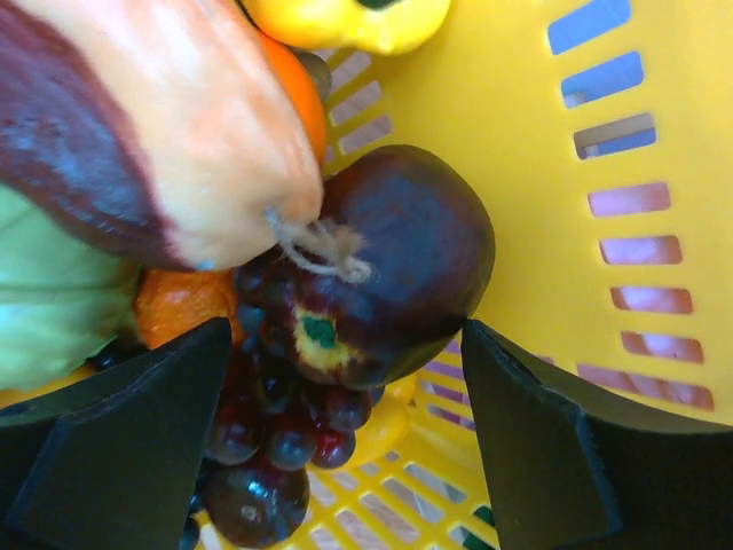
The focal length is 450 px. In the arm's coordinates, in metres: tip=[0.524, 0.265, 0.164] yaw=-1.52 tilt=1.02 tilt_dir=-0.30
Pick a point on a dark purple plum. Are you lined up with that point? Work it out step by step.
Dark purple plum: pixel (401, 252)
Going straight down, the gripper lands at: (343, 330)
Offset right in the image: about 0.002 m
Offset up in the image: about 0.023 m
Image right, in the arm's axes = (cos(yaw), sin(yaw)) = (cos(-1.52), sin(-1.52)) = (0.051, -0.999)
Image up, in the arm's axes = (-sin(yaw), cos(yaw)) = (0.999, 0.051)
Move = offset right * image right + offset up * image up = 0.002 * (0.051, -0.999) + 0.023 * (0.999, 0.051) = (0.023, -0.001) m
New position = tip + move = (0.524, 0.265) + (0.023, -0.001) = (0.547, 0.264) m
Length of the move = sqrt(0.023^2 + (-0.001)^2) = 0.023 m
Lined up (within 0.02 m)? 0.023 >= 0.02, so no
